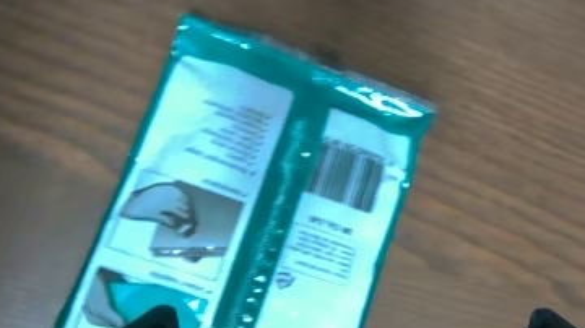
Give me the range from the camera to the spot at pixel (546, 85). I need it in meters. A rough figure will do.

~0.31 m

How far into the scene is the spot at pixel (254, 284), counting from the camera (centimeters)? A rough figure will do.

~25 cm

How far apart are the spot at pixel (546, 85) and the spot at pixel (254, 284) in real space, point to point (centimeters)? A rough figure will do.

~21 cm

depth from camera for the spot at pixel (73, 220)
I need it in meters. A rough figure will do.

~0.26 m

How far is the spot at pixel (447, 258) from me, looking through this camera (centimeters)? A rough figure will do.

~29 cm

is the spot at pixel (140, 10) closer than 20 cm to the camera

no

